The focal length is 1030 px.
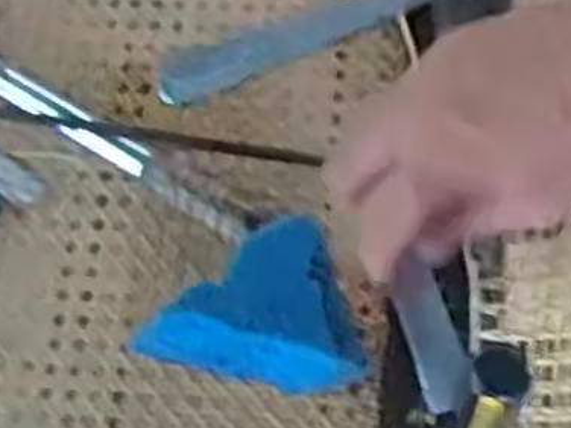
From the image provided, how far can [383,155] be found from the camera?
419mm

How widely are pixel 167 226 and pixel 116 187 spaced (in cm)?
3.6

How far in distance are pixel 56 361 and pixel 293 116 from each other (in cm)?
17.4

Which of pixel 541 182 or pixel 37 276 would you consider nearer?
pixel 541 182

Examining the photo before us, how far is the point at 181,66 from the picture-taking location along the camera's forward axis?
0.563 metres

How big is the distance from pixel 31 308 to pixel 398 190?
0.686 ft

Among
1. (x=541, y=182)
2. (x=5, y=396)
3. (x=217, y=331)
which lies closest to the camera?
(x=541, y=182)

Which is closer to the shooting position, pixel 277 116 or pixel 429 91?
pixel 429 91

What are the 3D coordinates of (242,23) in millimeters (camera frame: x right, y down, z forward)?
(-23, -103, 566)

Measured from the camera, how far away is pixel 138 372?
19.92 inches

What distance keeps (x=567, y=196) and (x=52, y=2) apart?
32.0 centimetres

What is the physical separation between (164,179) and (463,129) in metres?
0.179

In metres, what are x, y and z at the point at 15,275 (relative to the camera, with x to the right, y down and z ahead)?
(-0.137, 0.031, 0.528)

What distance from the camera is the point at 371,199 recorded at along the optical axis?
1.398ft

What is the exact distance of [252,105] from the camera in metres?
0.549

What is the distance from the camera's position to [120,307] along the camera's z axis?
0.520 metres

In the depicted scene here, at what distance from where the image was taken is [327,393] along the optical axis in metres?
0.494

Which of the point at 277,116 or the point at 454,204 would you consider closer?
the point at 454,204

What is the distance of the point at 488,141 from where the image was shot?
38.8cm

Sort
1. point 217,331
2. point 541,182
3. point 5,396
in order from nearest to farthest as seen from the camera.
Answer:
point 541,182 < point 217,331 < point 5,396

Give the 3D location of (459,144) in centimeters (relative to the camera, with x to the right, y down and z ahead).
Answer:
(6.6, -2.6, 39.0)

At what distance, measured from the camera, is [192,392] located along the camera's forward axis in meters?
0.500
